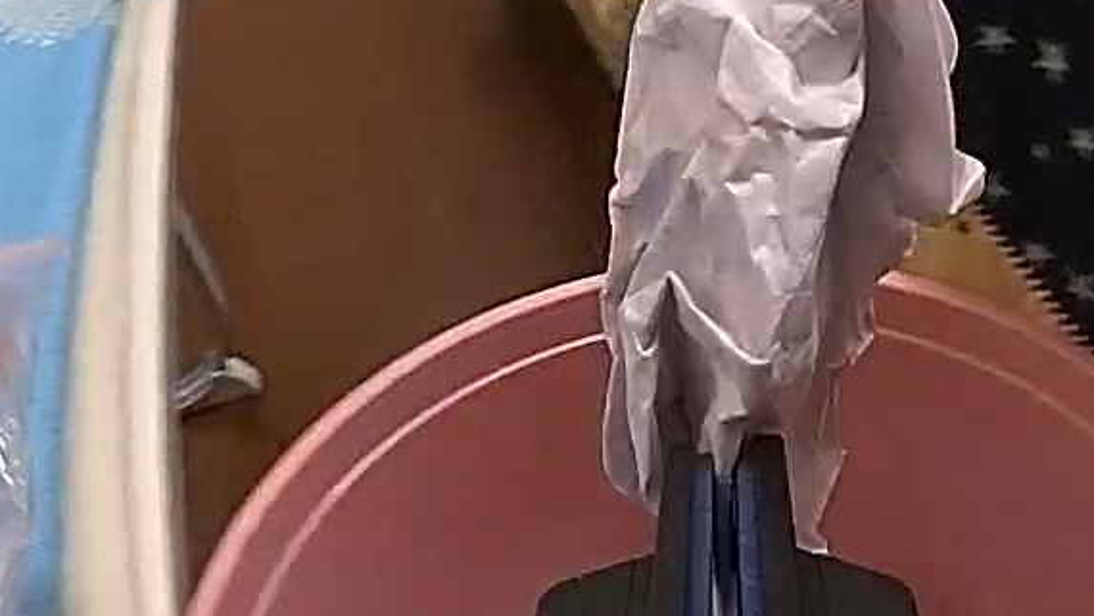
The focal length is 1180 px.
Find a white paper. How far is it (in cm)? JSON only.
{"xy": [789, 66], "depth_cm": 11.2}
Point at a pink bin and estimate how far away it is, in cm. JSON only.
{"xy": [1077, 559], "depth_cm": 29.6}
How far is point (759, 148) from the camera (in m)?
0.110
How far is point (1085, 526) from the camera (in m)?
0.292
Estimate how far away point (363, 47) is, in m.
1.128
